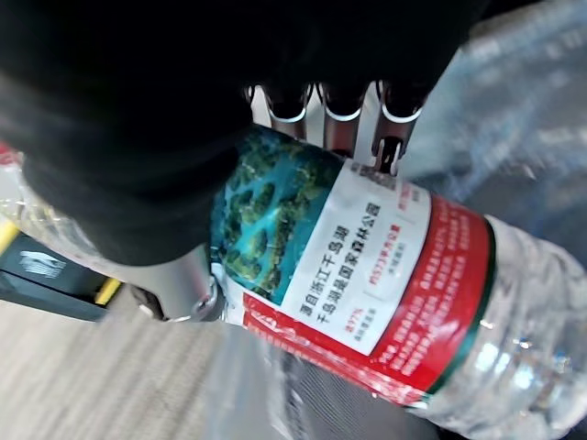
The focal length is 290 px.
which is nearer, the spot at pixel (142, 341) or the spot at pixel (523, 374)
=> The spot at pixel (523, 374).
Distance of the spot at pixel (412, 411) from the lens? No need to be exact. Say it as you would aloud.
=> Eighty-eight millimetres.
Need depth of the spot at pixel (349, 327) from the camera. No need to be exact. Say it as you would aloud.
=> Eighty-four millimetres.
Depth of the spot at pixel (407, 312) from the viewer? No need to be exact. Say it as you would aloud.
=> Eighty-two millimetres.
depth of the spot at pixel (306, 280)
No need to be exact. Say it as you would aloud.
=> Eighty-five millimetres.
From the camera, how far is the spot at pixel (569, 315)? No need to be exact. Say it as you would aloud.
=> Eighty-eight millimetres.
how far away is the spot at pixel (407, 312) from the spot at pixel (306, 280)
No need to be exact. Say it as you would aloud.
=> Thirty millimetres.
